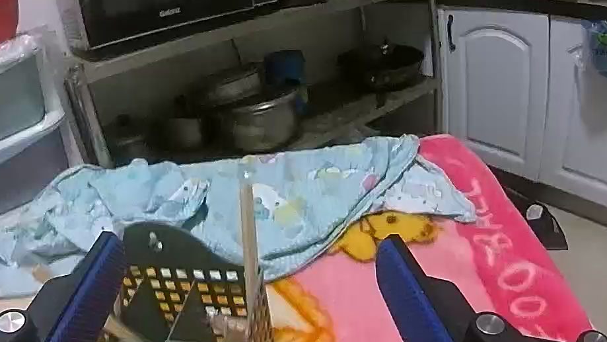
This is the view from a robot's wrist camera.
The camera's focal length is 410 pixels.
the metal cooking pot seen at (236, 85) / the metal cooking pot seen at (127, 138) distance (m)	0.330
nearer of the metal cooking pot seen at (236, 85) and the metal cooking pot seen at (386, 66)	metal cooking pot seen at (236, 85)
